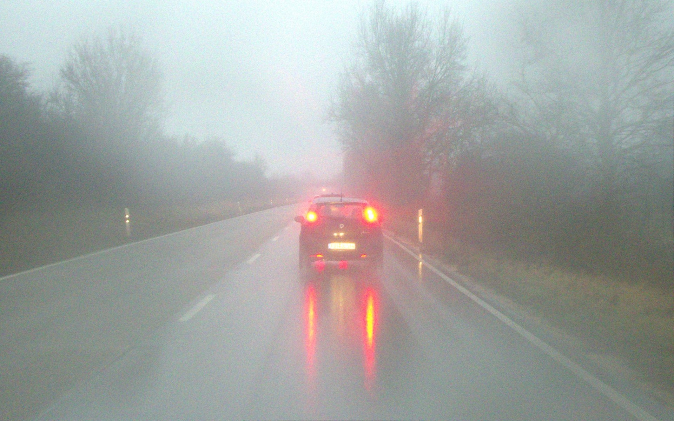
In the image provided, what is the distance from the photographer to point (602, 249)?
89.6 feet

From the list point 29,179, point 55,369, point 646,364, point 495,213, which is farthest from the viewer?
point 29,179

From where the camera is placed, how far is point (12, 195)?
3670 centimetres

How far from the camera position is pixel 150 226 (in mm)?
38173

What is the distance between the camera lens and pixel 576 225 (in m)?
29.1

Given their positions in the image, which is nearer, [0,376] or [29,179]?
[0,376]

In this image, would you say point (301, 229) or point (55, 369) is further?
point (301, 229)

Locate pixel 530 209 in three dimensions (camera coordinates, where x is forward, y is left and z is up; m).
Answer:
(34.81, -5.67, -0.09)

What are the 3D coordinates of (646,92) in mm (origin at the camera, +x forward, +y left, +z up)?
(29593, -7659, 2774)

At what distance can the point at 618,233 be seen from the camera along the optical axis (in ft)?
86.9

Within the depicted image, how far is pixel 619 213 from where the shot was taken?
1082 inches

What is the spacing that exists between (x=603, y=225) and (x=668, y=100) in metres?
3.88

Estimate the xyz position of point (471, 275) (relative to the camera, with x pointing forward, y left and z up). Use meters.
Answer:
(22.72, -2.58, -1.30)

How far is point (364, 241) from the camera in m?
22.7

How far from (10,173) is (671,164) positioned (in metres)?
19.4

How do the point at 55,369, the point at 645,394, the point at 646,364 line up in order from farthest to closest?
the point at 646,364
the point at 55,369
the point at 645,394

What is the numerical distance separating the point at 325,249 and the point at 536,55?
12.5 metres

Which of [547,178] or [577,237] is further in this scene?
[547,178]

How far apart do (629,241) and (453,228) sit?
12.3 metres

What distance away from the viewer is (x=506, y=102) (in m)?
45.7

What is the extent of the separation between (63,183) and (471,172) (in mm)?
16017

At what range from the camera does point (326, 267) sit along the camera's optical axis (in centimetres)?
2266

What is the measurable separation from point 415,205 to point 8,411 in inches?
1204
